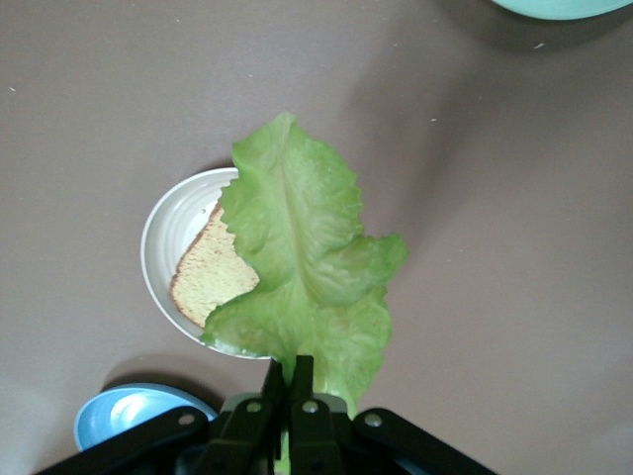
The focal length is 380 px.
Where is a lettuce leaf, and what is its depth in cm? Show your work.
Location: (298, 267)
Opposite edges: (284, 373), (328, 145)
Apparent span = sqrt((328 - 284)**2 + (373 - 145)**2) = 232 px
True span ~ 8.8 cm
Distance from the camera = focal length * true span / apparent span = 380 * 8.8 / 232 = 14.4 cm
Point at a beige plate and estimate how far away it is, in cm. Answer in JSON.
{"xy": [159, 237], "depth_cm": 35.4}
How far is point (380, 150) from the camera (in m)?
0.324
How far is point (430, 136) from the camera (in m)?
0.314
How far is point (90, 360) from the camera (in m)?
0.452
